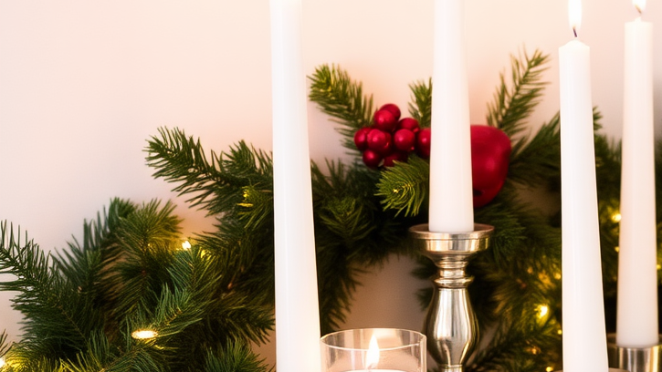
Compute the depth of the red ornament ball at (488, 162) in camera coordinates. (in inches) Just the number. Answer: 41.5
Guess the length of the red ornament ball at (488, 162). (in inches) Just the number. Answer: 1.9
